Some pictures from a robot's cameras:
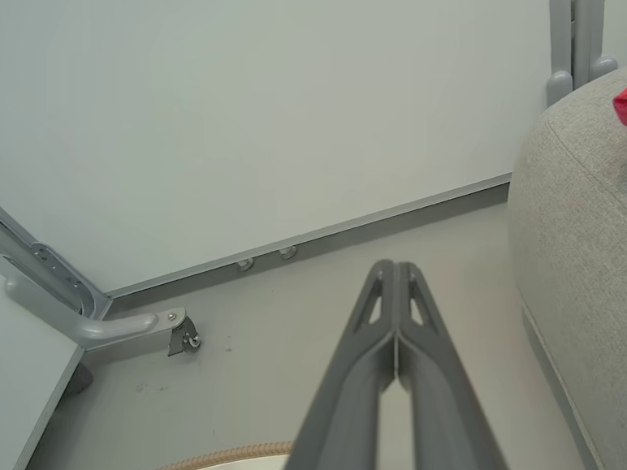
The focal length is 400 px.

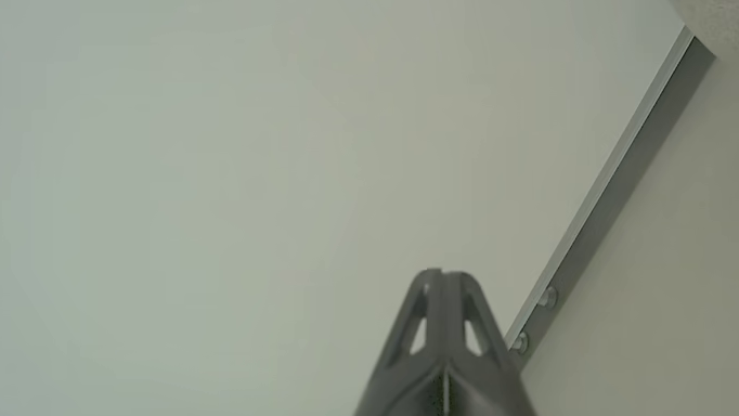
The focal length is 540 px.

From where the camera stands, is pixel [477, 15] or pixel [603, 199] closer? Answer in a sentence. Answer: Of pixel [477, 15] and pixel [603, 199], the camera is closer to pixel [477, 15].
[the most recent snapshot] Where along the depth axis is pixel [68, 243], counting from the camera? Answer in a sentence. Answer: The range from the camera to pixel [68, 243] is 67.1 cm.
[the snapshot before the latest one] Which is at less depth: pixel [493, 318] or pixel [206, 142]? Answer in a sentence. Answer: When pixel [493, 318] and pixel [206, 142] are compared by distance to the camera, the closer is pixel [493, 318].
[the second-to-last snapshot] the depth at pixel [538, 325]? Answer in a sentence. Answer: Pixel [538, 325] appears at a camera distance of 38.1 cm.
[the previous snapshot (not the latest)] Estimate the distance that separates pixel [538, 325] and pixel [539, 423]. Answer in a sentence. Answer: The segment joining pixel [538, 325] and pixel [539, 423] has a length of 14.6 cm.
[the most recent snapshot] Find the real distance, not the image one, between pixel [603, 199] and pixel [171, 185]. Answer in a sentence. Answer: Pixel [603, 199] and pixel [171, 185] sit about 59.9 cm from each other.
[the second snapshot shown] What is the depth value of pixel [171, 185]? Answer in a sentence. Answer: Pixel [171, 185] is at a depth of 65.1 cm.
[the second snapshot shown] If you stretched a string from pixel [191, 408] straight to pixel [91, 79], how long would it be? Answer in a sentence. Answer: The vector from pixel [191, 408] to pixel [91, 79] has a length of 49.4 cm.
